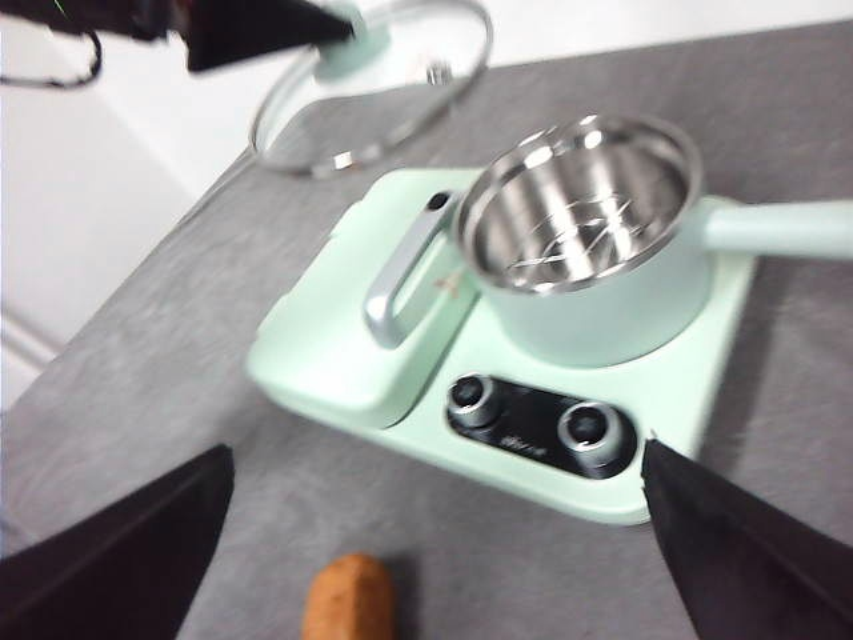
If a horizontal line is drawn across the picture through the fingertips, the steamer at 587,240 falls above it.
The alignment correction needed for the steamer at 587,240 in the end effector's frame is 10.2 cm right and 2.7 cm down.
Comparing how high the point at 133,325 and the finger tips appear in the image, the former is higher.
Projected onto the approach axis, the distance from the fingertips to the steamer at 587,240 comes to 29.7 cm.
